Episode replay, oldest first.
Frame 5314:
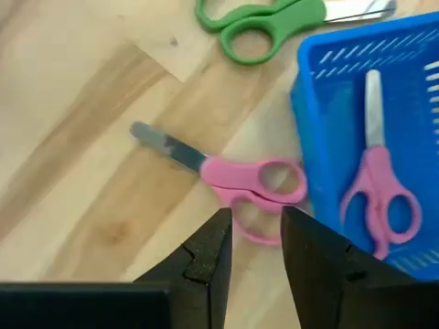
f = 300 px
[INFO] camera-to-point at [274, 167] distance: 19.3 centimeters
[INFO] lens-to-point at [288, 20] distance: 18.0 centimeters
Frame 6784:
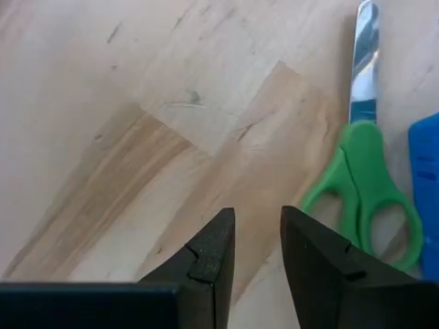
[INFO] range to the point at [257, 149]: 12.3 centimeters
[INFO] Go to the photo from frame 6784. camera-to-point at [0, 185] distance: 11.9 centimeters
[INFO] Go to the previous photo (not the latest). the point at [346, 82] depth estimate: 19.1 centimeters
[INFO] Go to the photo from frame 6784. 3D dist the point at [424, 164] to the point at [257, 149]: 6.7 centimeters
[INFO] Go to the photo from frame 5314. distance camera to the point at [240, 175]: 18.6 centimeters
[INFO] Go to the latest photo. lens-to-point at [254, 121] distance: 12.2 centimeters
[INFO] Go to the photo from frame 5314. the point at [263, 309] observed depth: 20.1 centimeters
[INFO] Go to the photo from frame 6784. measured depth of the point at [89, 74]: 11.7 centimeters
